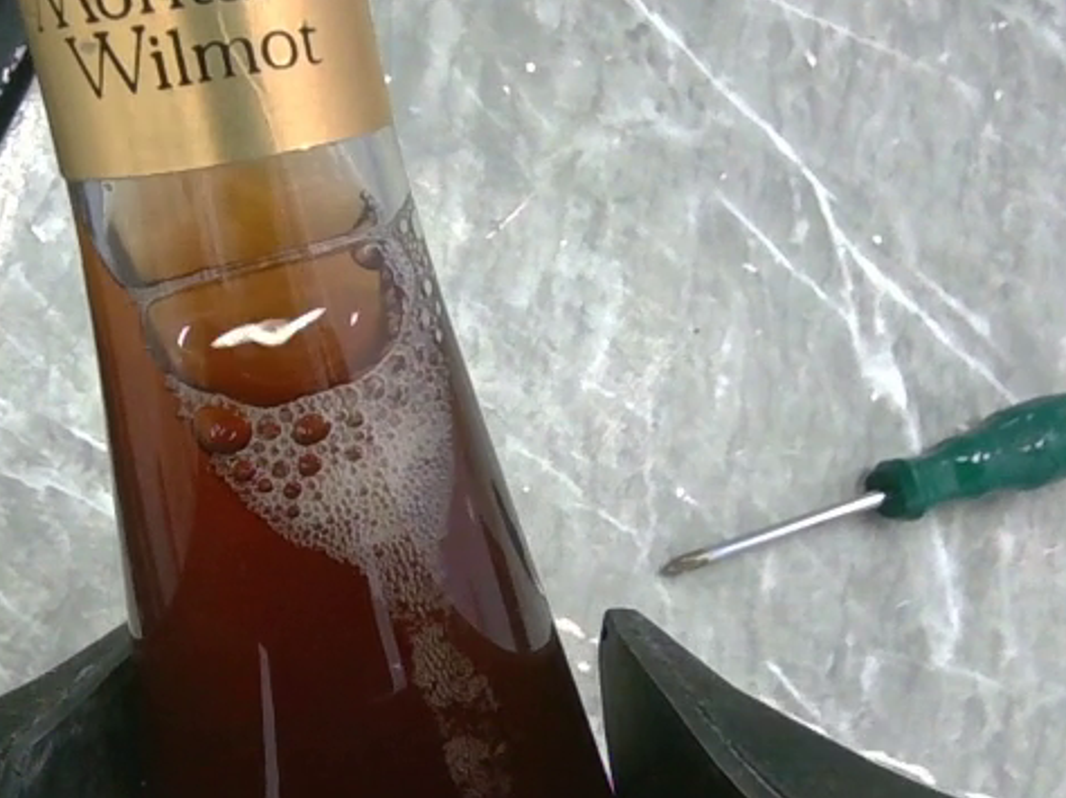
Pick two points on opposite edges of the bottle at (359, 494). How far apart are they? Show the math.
Physical span: about 4.0 cm
Edges: (120, 534), (499, 472)
Span in pixels = sqrt((499 - 120)^2 + (534 - 472)^2) = 384 px
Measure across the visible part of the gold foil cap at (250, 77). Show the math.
Physical span: about 2.9 cm
Edges: (39, 77), (381, 77)
Span in pixels = 381 - 39 = 342 px
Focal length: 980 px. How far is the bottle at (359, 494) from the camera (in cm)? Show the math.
Distance from the camera = focal length * physical span / span in pixels = 980 * 4.0 / 384 = 10.2 cm
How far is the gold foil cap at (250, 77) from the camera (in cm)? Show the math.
Distance from the camera = focal length * physical span / span in pixels = 980 * 2.9 / 342 = 8.3 cm
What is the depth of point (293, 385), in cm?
8.7
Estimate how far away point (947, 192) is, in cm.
32.4
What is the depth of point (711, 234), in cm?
29.7
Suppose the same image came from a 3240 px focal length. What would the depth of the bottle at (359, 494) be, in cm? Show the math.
Distance from the camera = focal length * physical span / span in pixels = 3240 * 4.0 / 384 = 33.8 cm
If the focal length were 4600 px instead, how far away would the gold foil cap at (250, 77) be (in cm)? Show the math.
Distance from the camera = focal length * physical span / span in pixels = 4600 * 2.9 / 342 = 39.0 cm
